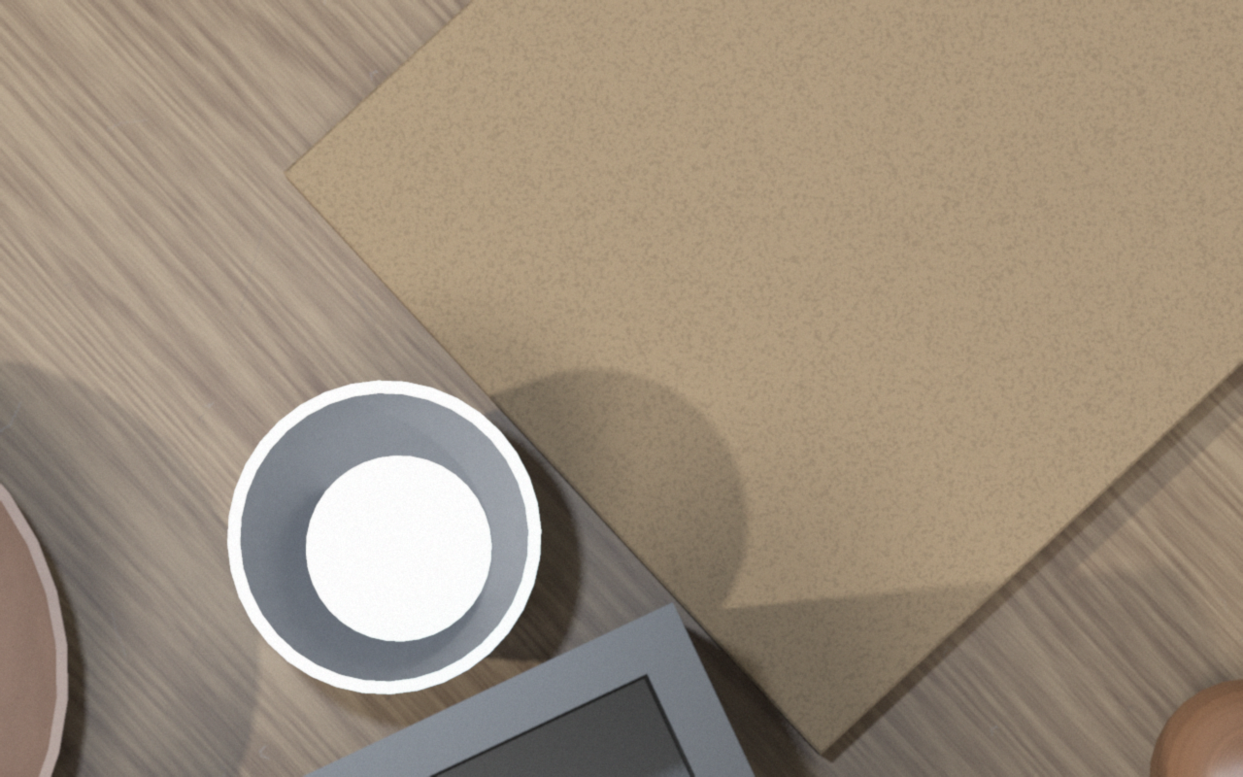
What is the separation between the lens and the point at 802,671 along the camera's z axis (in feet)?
4.704

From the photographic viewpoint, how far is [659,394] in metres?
1.439

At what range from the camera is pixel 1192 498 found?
1.460 metres

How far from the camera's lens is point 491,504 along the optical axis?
1.433m

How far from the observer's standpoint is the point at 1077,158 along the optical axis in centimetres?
144.3

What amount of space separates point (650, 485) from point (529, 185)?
3.63 inches

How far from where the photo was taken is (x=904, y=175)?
144.3 cm

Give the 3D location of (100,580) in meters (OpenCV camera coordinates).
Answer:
(-0.151, 0.055, 1.458)

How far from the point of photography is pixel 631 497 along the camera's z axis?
4.715ft

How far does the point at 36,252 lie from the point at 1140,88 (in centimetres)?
32.2

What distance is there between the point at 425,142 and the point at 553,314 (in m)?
0.061

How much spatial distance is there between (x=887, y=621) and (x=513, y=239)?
0.500 feet

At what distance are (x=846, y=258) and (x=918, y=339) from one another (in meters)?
0.031

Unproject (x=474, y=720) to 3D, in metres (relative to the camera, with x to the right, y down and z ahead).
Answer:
(-0.037, 0.084, 1.286)

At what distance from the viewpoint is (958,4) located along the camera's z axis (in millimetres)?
1446

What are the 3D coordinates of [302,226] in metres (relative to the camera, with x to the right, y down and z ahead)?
(-0.093, -0.047, 1.465)

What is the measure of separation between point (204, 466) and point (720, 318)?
0.156 m

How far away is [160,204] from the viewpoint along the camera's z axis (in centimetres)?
146.5
